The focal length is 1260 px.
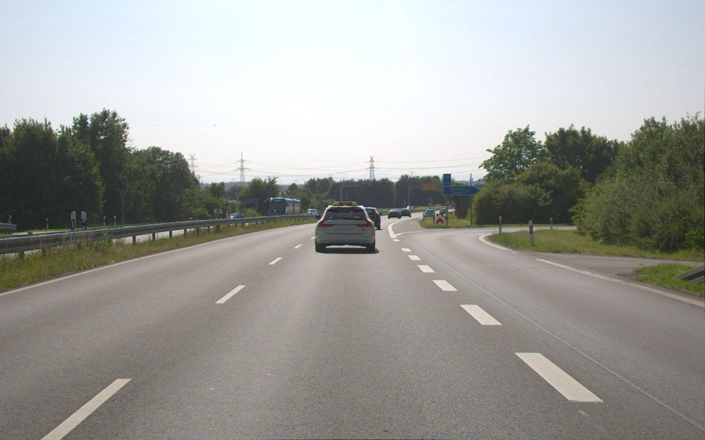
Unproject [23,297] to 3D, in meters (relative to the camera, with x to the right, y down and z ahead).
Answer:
(-5.10, 1.27, 19.63)

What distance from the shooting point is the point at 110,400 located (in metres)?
9.61

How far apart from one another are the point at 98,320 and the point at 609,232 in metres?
48.7

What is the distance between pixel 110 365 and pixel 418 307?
7380 millimetres

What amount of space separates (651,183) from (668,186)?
170 cm

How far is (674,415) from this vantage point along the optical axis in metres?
9.12

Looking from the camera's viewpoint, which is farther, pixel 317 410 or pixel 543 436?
pixel 317 410

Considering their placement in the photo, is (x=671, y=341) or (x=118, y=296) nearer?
(x=671, y=341)

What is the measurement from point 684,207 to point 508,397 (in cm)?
4272

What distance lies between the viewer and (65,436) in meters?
8.16

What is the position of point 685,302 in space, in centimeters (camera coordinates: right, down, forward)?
(525, 136, 1971)

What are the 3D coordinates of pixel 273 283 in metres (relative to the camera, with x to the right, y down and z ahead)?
(-1.42, 1.26, 23.41)

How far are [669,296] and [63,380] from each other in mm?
12765

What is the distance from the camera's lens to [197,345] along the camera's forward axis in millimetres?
13204

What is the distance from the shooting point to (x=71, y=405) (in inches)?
373

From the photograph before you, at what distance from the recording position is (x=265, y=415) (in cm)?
893

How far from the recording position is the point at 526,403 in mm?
9615

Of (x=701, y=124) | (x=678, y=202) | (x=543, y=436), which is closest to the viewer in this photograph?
(x=543, y=436)

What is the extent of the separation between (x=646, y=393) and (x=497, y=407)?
1.56 m

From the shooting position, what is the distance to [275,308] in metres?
17.9

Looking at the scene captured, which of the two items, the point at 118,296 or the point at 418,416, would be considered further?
the point at 118,296

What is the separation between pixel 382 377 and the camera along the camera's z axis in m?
11.0

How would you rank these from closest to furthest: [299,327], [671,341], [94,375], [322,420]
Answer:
[322,420], [94,375], [671,341], [299,327]
